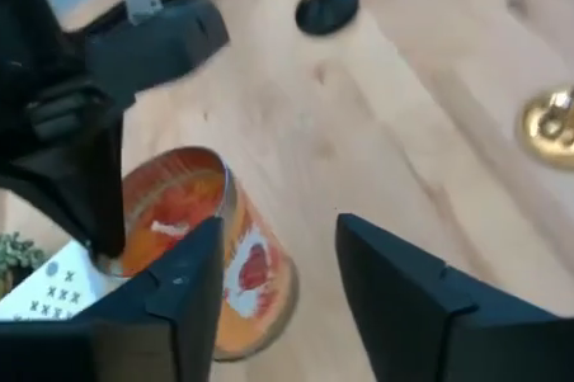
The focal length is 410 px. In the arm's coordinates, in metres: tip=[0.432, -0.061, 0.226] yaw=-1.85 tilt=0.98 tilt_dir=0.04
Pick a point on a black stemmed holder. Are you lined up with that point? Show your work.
Black stemmed holder: at (327, 12)
Spot straight below the gripper: (397, 341)
Offset right in the image: about -0.004 m
Offset up in the image: about 0.322 m
Image right, in the arm's axes = (cos(yaw), sin(yaw)) = (cos(-1.85), sin(-1.85)) = (-0.276, -0.961)
Image up, in the arm's axes = (-sin(yaw), cos(yaw)) = (0.961, -0.276)
Move = offset right * image right + offset up * image up = -0.004 * (-0.276, -0.961) + 0.322 * (0.961, -0.276) = (0.311, -0.085) m
New position = tip + move = (0.432, -0.061) + (0.311, -0.085) = (0.743, -0.146) m
Distance to move = sqrt(0.311^2 + (-0.085)^2) = 0.322 m
Lined up (within 0.02 m)? 0.322 >= 0.02, so no
